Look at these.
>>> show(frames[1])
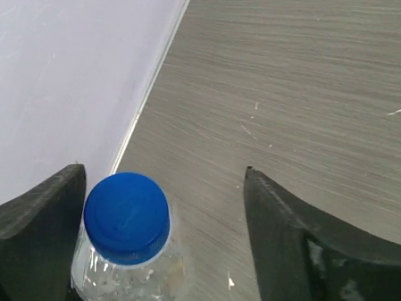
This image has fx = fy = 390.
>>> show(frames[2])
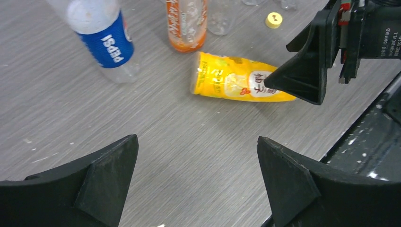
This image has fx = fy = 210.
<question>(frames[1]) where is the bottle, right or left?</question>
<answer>left</answer>
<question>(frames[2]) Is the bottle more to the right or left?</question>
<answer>left</answer>
